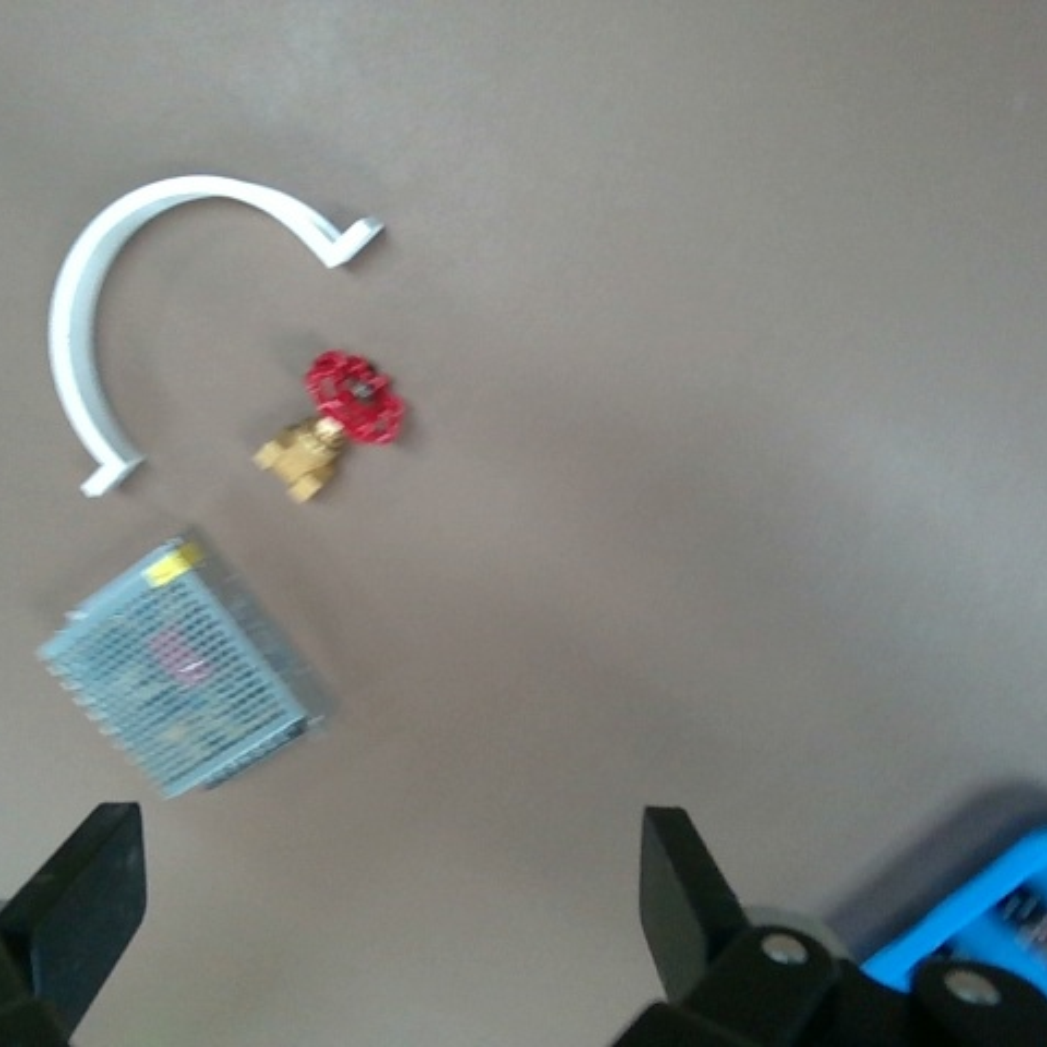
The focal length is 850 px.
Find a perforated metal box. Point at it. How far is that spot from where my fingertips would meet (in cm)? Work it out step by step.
Where the fingertips would meet: at (392, 852), depth ≈ 16.4 cm
Perforated metal box: at (169, 655), depth ≈ 44.8 cm
Ahead = object depth - fingertip depth = 44.8 - 16.4 = 28.4 cm
Right of the fingertips ≈ -13.6 cm
Down from the fingertips ≈ 0.3 cm
Total distance = √(ahead² + right² + down²) = √(28.4² + (-13.6)² + 0.3²) = 31.5 cm
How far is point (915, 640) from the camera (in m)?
0.43
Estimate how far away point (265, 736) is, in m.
0.45
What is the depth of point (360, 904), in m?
0.52
